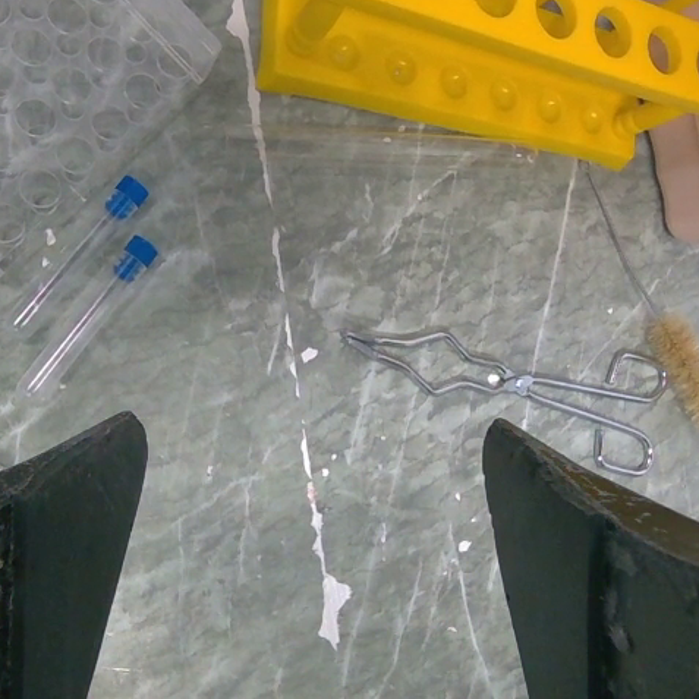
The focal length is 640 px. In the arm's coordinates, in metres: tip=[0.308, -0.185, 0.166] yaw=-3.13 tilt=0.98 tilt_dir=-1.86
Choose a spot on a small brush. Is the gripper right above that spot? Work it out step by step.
Small brush: pixel (674, 340)
Spot straight below the gripper: (188, 397)
Gap right in the image ≈ 0.295 m
Gap up in the image ≈ 0.035 m
Image right, in the arm's axes = (cos(yaw), sin(yaw)) = (cos(-3.13), sin(-3.13)) = (-1.000, -0.012)
Image up, in the arm's axes = (-sin(yaw), cos(yaw)) = (0.012, -1.000)
Move = gap right * image right + gap up * image up = 0.295 * (-1.000, -0.012) + 0.035 * (0.012, -1.000) = (-0.295, -0.039) m
New position = tip + move = (0.308, -0.185) + (-0.295, -0.039) = (0.013, -0.224) m
Distance to move = sqrt((-0.295)^2 + (-0.039)^2) = 0.298 m
Lined up (within 0.02 m)? 0.298 >= 0.02, so no
